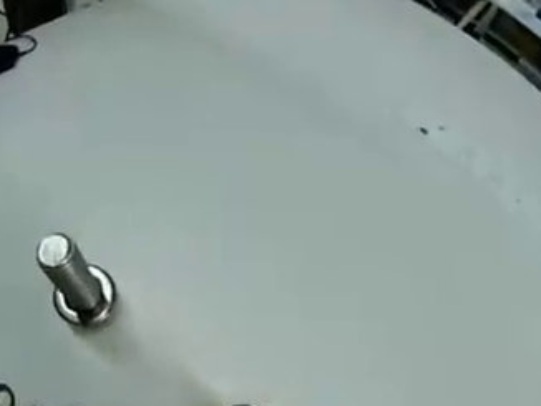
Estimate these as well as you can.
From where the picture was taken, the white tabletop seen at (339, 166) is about 28.4 cm away.
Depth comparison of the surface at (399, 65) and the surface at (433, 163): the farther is the surface at (399, 65).
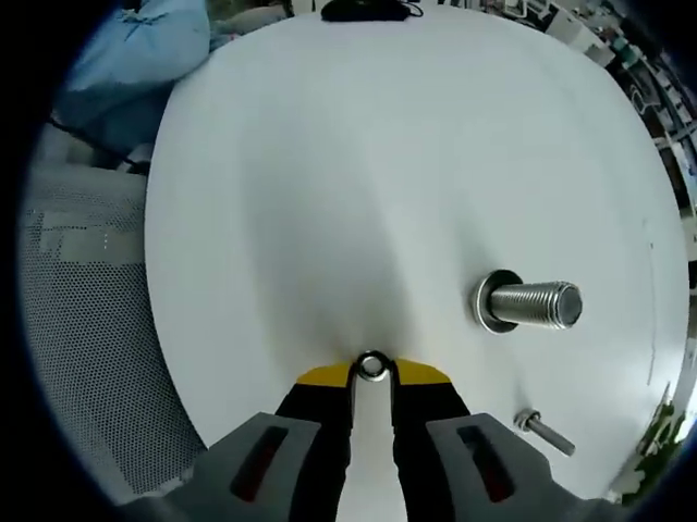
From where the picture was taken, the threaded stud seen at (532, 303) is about 7.6 cm away.
